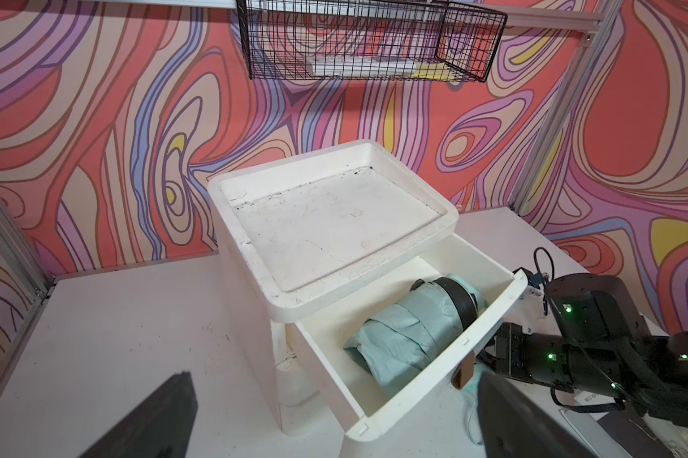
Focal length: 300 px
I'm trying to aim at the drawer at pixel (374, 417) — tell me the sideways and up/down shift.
You'd go 3.1 centimetres right and 13.6 centimetres down.

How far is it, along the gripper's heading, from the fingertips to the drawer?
Something like 7.6 centimetres.

